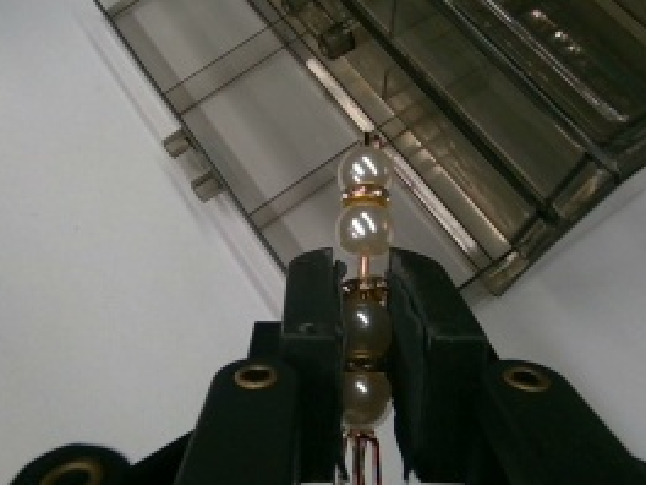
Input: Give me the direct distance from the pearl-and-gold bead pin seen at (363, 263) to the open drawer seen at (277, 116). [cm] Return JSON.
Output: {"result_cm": 17.3}
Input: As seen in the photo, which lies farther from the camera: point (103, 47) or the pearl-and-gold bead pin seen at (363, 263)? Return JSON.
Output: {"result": "point (103, 47)"}
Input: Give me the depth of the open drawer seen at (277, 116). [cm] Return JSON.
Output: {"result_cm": 24.7}
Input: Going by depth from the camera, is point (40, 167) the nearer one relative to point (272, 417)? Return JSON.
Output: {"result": false}
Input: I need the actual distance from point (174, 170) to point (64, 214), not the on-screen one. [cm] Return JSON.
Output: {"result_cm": 5.4}
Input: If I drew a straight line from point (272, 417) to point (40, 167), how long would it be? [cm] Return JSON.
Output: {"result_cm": 23.3}
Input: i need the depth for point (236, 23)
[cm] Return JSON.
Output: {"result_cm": 26.8}
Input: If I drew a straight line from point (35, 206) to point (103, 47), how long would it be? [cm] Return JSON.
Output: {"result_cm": 9.1}
